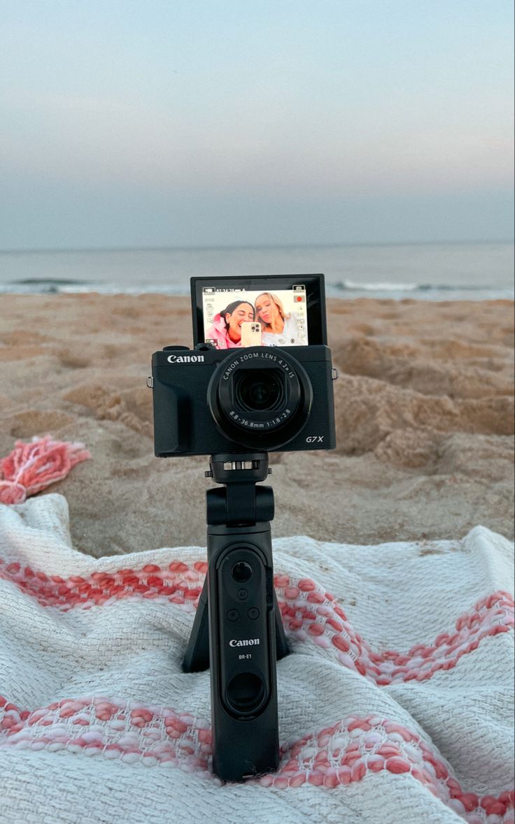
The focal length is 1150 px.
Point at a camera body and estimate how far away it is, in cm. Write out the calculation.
Pixel: (243, 400)
Endpoints: (153, 401), (332, 398)
Span in the image = √((332 − 153)² + (401 − 398)²) = 179 px
Physical span ≈ 10.0 cm
Depth = focal length × physical span ÷ span in the image = 1150 × 10.0 ÷ 179 = 64.2 cm
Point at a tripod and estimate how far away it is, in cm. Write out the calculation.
Pixel: (239, 618)
Endpoints: (237, 455), (242, 778)
Span in the image = √((242 − 237)² + (778 − 455)²) = 323 px
Physical span ≈ 18.2 cm
Depth = focal length × physical span ÷ span in the image = 1150 × 18.2 ÷ 323 = 64.8 cm
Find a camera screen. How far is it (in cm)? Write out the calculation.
Pixel: (259, 312)
Endpoints: (194, 312), (323, 308)
Span in the image = √((323 − 194)² + (312 − 308)²) = 129 px
Physical span ≈ 8.2 cm
Depth = focal length × physical span ÷ span in the image = 1150 × 8.2 ÷ 129 = 73.1 cm
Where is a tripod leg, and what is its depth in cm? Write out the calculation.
Pixel: (199, 638)
Endpoints: (194, 671), (206, 576)
Span in the image = √((206 − 194)² + (671 − 576)²) = 96 px
Physical span ≈ 6.4 cm
Depth = focal length × physical span ÷ span in the image = 1150 × 6.4 ÷ 96 = 76.7 cm
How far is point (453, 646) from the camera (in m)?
0.838
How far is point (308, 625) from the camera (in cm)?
79.7
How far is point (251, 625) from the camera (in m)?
0.641
